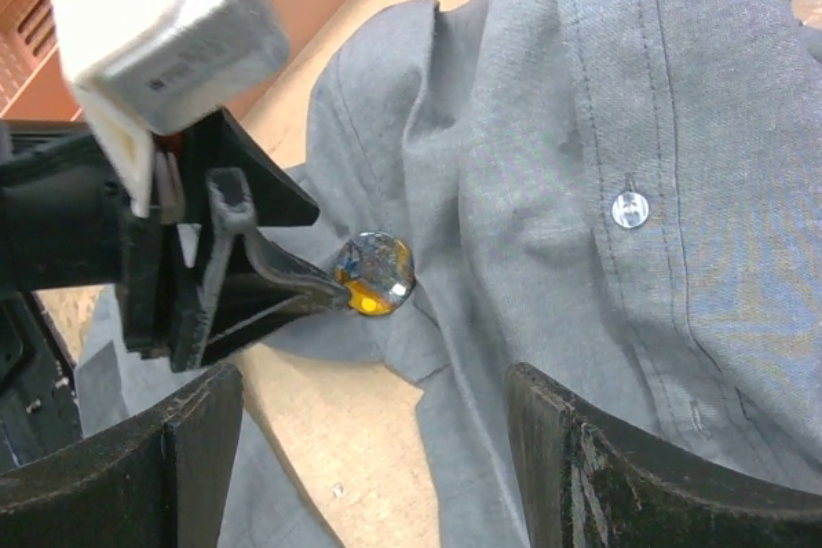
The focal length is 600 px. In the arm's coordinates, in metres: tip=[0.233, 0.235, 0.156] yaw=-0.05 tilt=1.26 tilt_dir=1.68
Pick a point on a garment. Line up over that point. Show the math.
Garment: pixel (742, 322)
Where the gripper would land: (491, 427)
Gap right in the image ≈ 0.089 m
Gap up in the image ≈ 0.022 m
Image right, in the arm's axes = (cos(yaw), sin(yaw)) = (cos(-0.05), sin(-0.05)) = (0.999, -0.050)
Image up, in the arm's axes = (-sin(yaw), cos(yaw)) = (0.050, 0.999)
Move = gap right · image right + gap up · image up = 0.089 · (0.999, -0.050) + 0.022 · (0.050, 0.999) = (0.090, 0.018) m
Goal = tip + move = (0.233, 0.235) + (0.090, 0.018) = (0.323, 0.253) m
Length of the move = √(0.090² + 0.018²) = 0.092 m
Lined up before moving (within 0.02 m)? 0.092 ≥ 0.02, so no
